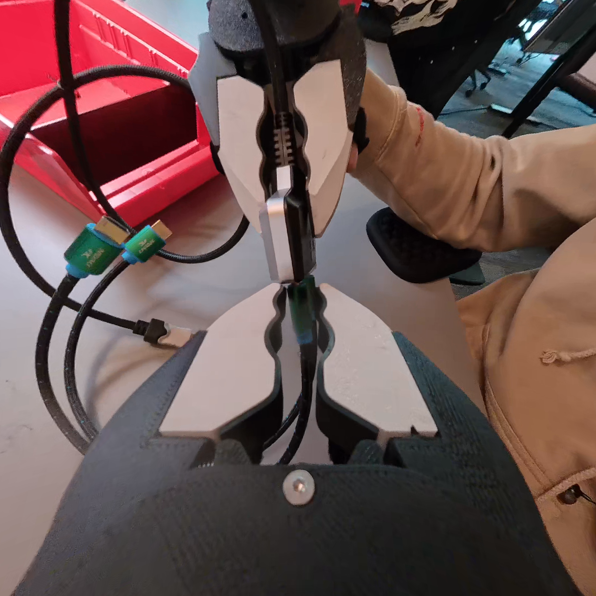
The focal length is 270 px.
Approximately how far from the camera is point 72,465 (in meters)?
0.194

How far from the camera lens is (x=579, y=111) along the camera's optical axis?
2.883 meters

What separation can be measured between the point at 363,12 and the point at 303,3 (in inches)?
33.89

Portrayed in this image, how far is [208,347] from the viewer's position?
8.7cm

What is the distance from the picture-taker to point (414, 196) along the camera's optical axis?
32.0cm

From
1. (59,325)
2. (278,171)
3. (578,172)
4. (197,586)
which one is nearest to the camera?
(197,586)

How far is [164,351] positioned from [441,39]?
1019mm

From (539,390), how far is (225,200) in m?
0.415

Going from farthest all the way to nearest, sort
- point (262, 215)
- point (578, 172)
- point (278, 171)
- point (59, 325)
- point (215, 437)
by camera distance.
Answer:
1. point (578, 172)
2. point (59, 325)
3. point (278, 171)
4. point (262, 215)
5. point (215, 437)

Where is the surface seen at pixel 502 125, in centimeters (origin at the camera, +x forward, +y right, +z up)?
(248.3, 187.3, 158.9)

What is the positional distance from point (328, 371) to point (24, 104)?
1.727 feet

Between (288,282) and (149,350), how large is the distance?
0.185 metres

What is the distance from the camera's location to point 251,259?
0.318m

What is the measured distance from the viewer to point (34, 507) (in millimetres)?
180

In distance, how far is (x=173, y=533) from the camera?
0.043 metres

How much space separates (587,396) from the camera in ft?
0.819

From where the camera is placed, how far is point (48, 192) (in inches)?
11.84

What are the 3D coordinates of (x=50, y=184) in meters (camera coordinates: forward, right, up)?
(0.281, -0.256, 0.117)

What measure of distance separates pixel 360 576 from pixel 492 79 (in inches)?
171.16

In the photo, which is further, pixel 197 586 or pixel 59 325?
pixel 59 325

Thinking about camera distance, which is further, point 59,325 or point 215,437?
point 59,325

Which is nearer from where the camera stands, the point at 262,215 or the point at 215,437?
the point at 215,437

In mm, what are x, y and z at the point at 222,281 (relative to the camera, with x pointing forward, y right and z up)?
(295, -84, 18)
